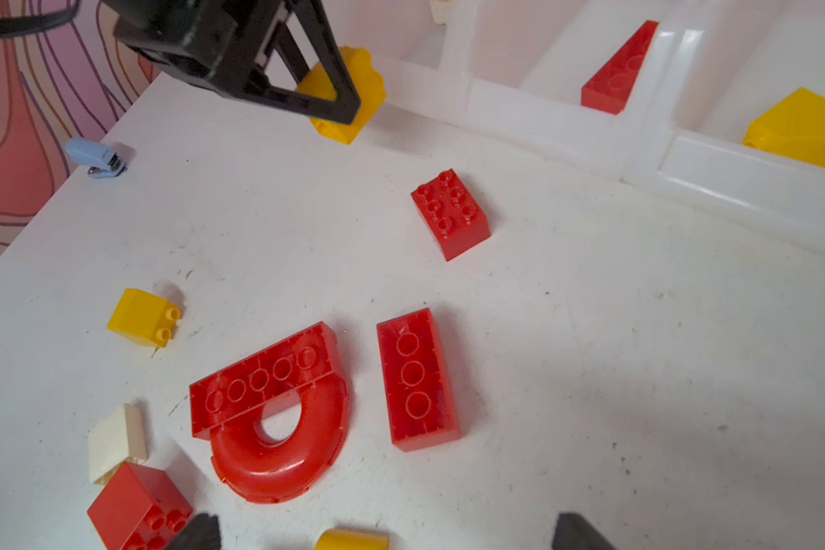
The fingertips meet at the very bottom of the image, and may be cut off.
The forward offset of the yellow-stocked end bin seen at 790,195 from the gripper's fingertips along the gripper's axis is 12 cm.
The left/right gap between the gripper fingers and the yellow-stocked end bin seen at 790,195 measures 17 cm to the right.
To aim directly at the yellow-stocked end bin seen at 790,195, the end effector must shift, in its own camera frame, up.
